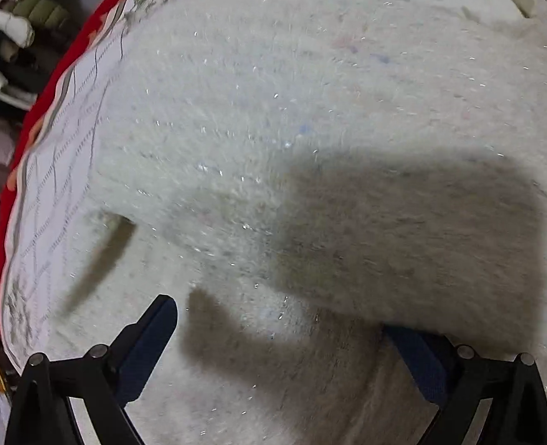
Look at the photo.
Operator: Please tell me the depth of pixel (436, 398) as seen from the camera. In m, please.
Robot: 0.054 m
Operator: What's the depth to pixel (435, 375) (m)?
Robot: 0.060 m
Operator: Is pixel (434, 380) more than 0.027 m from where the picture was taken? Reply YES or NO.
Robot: YES
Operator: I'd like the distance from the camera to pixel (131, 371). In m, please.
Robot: 0.067 m
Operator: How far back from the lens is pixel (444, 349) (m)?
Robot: 0.066 m
